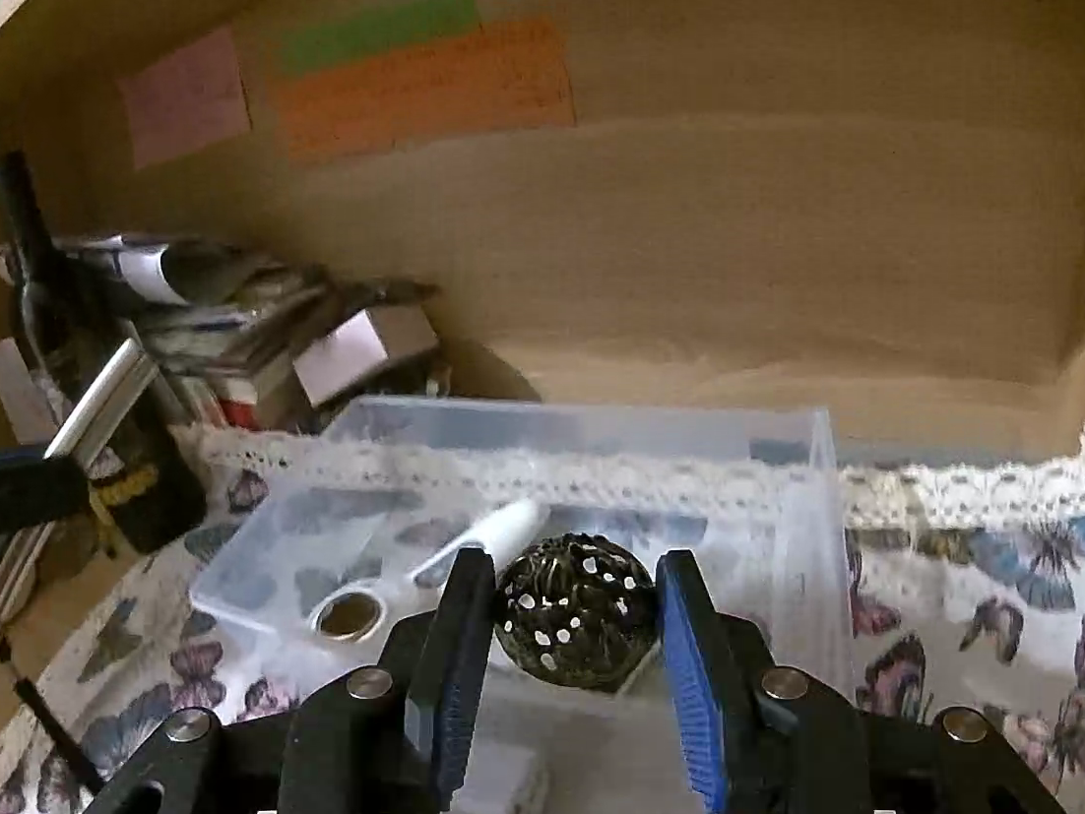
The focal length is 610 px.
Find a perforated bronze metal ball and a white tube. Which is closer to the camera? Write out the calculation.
Perforated bronze metal ball: pixel (574, 612), depth ≈ 10.2 cm
White tube: pixel (503, 533), depth ≈ 30.4 cm
Compare the depths: 10.2 < 30.4
Answer: perforated bronze metal ball
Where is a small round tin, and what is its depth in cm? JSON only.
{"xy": [351, 614], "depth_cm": 24.9}
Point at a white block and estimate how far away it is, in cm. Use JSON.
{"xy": [503, 794], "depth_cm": 17.7}
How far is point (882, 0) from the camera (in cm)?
22.7
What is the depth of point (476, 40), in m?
0.295
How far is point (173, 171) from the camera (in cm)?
38.5
